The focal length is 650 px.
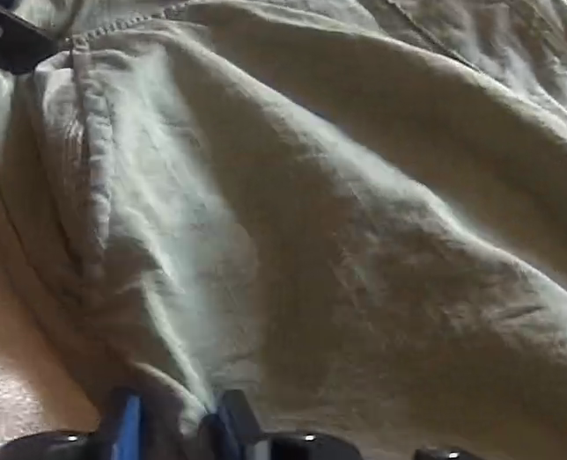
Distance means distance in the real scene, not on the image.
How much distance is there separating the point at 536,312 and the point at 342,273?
47 millimetres

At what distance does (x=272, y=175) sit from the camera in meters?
0.16

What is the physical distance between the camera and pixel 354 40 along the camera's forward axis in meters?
0.18

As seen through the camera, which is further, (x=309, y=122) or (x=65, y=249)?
(x=309, y=122)

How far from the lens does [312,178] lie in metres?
0.16

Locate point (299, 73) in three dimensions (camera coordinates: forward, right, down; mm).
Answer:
(177, 5, -43)

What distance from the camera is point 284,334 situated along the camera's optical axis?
143mm

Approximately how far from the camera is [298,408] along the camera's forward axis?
13.5 centimetres

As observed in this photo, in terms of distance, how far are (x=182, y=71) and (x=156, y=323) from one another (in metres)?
0.07

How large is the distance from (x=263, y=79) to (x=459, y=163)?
5.8cm

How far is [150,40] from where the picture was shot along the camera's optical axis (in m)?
0.17

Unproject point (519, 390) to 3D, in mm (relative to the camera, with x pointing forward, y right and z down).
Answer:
(139, 55, 36)

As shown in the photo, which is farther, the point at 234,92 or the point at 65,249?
the point at 234,92

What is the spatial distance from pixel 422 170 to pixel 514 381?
6.0 cm

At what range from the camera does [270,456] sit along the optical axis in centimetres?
9.5

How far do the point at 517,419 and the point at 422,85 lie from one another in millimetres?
91

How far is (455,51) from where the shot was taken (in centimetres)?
18.3

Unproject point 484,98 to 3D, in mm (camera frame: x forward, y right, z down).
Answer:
(174, 57, -36)

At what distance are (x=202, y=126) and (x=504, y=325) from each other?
8.8 centimetres

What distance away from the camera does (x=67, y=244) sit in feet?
0.47
